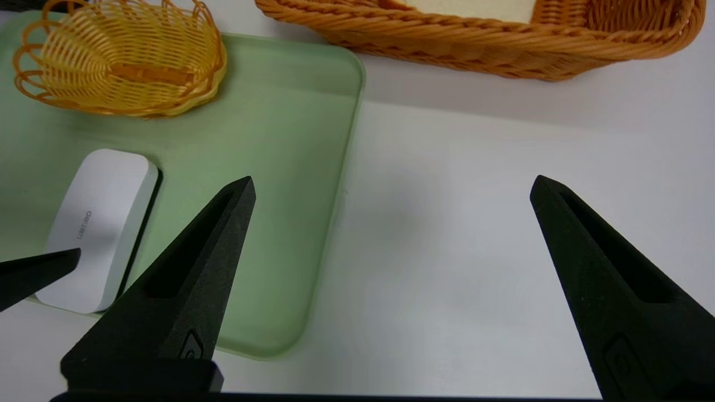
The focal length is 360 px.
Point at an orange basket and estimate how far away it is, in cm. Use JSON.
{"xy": [475, 38], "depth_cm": 23.4}
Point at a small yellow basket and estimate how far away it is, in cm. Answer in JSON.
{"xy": [139, 72], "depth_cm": 33.1}
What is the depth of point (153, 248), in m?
0.306
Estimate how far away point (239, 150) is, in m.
0.320
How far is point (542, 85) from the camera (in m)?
0.312
